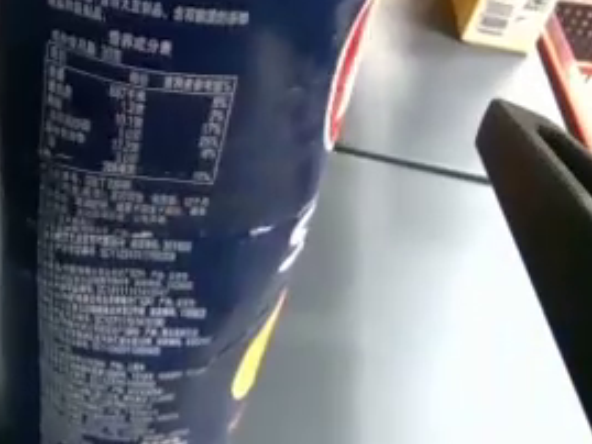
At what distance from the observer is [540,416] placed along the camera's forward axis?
0.31m

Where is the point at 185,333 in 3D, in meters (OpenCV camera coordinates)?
(-0.022, 0.022, 0.142)

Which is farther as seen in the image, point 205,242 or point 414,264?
point 414,264

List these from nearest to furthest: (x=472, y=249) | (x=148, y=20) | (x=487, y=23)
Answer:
(x=148, y=20) < (x=472, y=249) < (x=487, y=23)

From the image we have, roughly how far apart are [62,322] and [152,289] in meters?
0.02

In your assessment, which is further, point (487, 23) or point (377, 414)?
point (487, 23)

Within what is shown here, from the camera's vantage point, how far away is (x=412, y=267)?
353 millimetres

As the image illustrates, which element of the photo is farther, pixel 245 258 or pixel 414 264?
pixel 414 264

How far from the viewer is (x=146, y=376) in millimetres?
148

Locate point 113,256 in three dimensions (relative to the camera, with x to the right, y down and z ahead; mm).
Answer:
(-33, 6, 127)

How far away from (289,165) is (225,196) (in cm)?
1.2

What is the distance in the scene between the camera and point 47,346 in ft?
0.48

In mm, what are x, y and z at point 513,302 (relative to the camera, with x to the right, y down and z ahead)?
(94, 35, 353)

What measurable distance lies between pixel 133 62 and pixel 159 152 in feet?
0.05

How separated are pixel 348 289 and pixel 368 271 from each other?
0.053ft

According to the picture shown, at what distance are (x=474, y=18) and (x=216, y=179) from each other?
0.42m

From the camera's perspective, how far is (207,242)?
0.13m

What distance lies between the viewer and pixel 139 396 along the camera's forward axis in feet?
0.50

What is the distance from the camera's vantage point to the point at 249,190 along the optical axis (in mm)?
124

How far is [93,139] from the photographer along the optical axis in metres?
0.11

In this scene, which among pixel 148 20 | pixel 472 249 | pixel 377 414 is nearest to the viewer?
pixel 148 20

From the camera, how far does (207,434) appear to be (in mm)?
170

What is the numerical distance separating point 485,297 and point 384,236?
5.1cm
